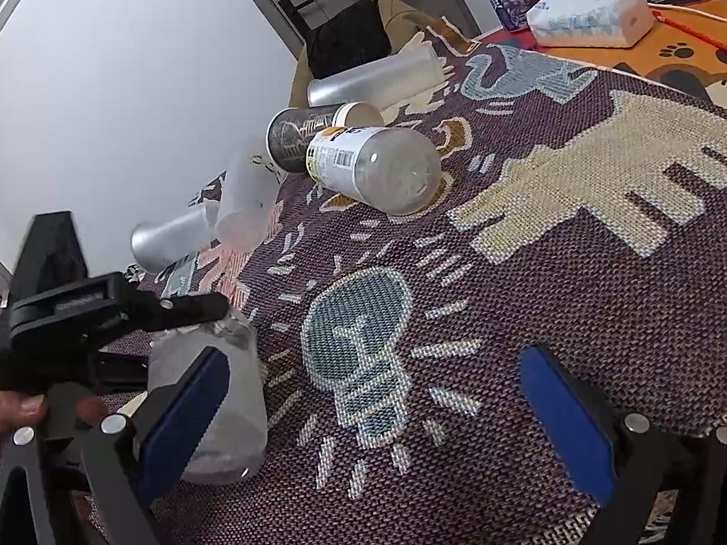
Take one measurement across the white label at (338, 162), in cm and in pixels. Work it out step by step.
True size ~ 5.3 cm
Opposite edges: (331, 188), (348, 128)
Size in the image = sqrt((348 - 331)**2 + (188 - 128)**2) = 62 px
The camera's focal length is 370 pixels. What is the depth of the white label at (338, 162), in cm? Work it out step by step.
Distance from the camera = focal length * true size / size in the image = 370 * 5.3 / 62 = 31.6 cm
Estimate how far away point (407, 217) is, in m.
0.275
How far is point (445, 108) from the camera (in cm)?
38.6
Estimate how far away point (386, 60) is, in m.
0.479
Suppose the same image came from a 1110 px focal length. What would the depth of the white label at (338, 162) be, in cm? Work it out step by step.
Distance from the camera = focal length * true size / size in the image = 1110 * 5.3 / 62 = 94.9 cm
